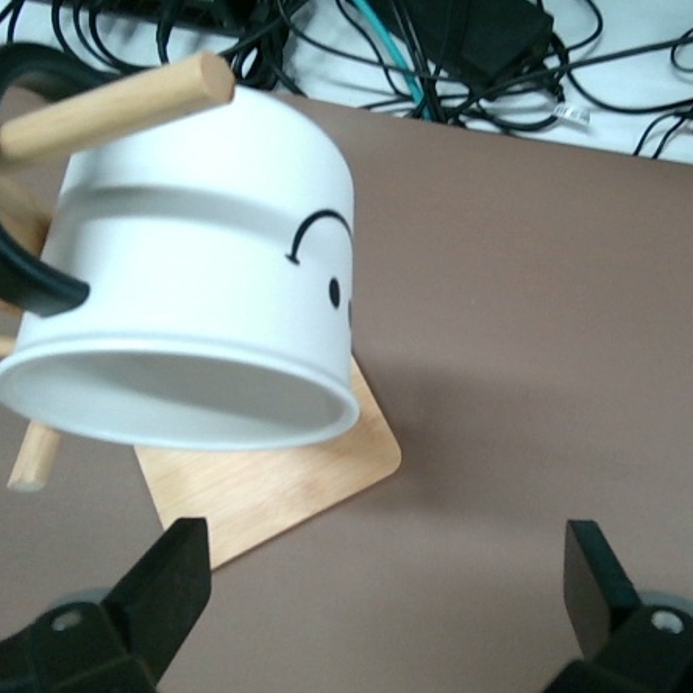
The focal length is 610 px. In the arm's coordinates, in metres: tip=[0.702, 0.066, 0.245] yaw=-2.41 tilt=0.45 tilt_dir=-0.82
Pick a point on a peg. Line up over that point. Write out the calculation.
Peg: pixel (114, 110)
Going straight down, the gripper lands at: (417, 555)
Error right in the picture ≈ -0.047 m
Error up in the picture ≈ 0.081 m
Picture right, in the arm's axes = (cos(yaw), sin(yaw)) = (cos(-2.41), sin(-2.41)) = (-0.744, -0.668)
Picture up, in the arm's axes = (-sin(yaw), cos(yaw)) = (0.668, -0.744)
Move = error right × picture right + error up × picture up = -0.047 × (-0.744, -0.668) + 0.081 × (0.668, -0.744) = (0.089, -0.029) m
New position = tip + move = (0.702, 0.066) + (0.089, -0.029) = (0.791, 0.037) m
Length of the move = √(0.089² + (-0.029)²) = 0.094 m
Lined up before moving (within 0.02 m)? 0.094 ≥ 0.02, so no
